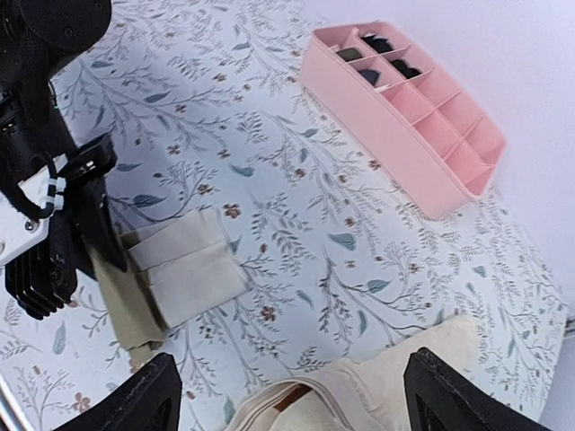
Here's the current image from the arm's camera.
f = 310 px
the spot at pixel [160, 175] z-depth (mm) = 287
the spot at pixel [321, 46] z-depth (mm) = 342
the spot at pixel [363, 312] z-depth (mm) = 291
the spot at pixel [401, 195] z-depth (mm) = 381
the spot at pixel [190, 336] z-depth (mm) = 233
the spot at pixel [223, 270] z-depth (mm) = 267
